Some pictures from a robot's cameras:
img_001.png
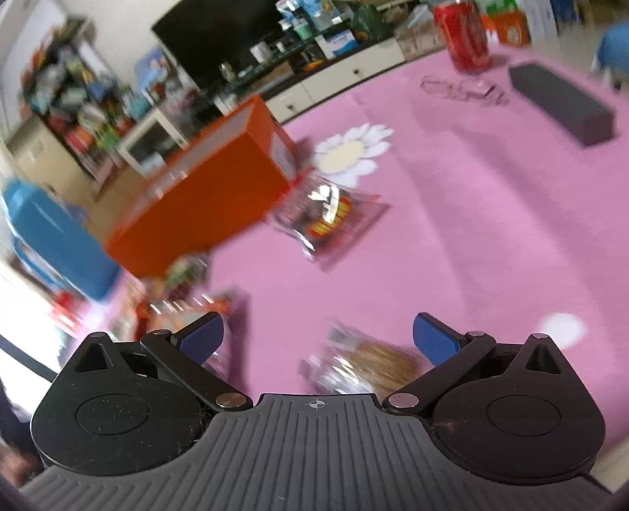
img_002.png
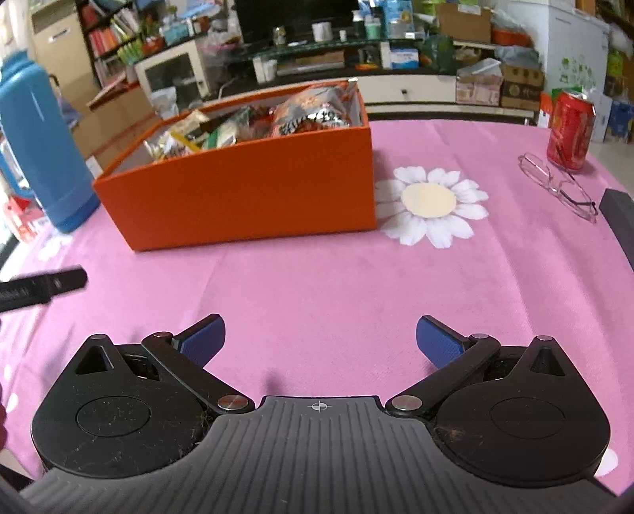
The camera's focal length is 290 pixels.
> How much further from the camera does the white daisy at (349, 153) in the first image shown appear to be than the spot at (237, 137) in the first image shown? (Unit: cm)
Roughly 7.2cm farther from the camera.
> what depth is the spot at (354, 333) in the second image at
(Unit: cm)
Approximately 20.4cm.
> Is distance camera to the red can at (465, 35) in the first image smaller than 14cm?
No
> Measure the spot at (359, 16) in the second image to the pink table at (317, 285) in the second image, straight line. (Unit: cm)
Just about 161.4cm.
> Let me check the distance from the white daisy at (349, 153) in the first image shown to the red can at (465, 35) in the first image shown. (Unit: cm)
approx 25.2cm
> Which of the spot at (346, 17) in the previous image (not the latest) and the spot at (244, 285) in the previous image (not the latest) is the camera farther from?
The spot at (346, 17) in the previous image (not the latest) sits farther back.
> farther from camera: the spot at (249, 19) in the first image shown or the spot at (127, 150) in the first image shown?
Looks like the spot at (127, 150) in the first image shown.
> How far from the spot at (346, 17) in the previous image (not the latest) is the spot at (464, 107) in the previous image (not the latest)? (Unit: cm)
Approximately 139.0cm.
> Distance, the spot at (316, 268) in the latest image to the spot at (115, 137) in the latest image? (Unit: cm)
Best guess: 155.9cm.
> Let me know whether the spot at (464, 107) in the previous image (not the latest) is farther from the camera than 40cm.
No
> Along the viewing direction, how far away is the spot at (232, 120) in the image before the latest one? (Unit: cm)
41.4cm from the camera.
